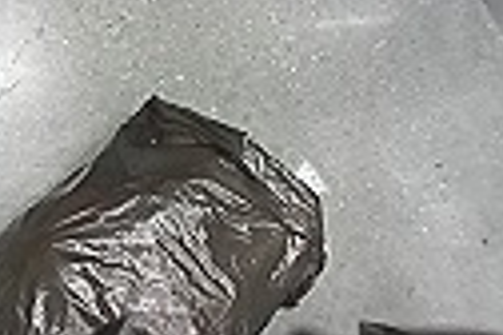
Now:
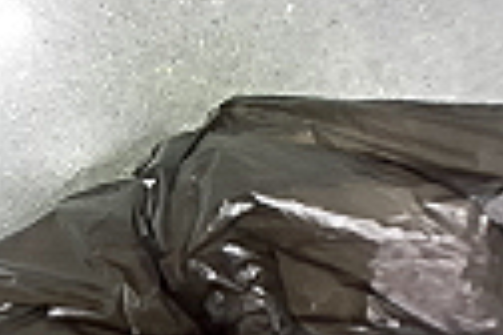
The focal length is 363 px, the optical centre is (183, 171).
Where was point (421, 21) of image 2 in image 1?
[317, 120]
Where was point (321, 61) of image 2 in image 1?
hidden
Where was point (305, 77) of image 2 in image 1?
hidden
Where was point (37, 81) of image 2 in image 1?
[41, 147]
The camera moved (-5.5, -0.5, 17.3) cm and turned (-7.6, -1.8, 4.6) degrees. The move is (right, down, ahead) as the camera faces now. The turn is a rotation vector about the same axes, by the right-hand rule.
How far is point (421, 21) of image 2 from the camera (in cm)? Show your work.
In image 1: (317, 120)
Lens distortion: small
Without the rotation = (317, 120) rotated by (7.6, 1.8, -4.6) degrees = (328, 57)
Parallax in x = 328 - 421 = -93 px
Pixels from centre = 328 - 183 = 145 px
Depth = (focal length · move right - pixels from centre · move ahead) / parallax = (363 · (-5.5) - 145 · 17.3) / (-93) = (-1996.5 - 2508.5) / (-93) = -4505 / (-93) = 48.4 cm
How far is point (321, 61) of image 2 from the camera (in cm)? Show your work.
In image 1: hidden, so can't triangulate
Depth ≈ 40.8 cm
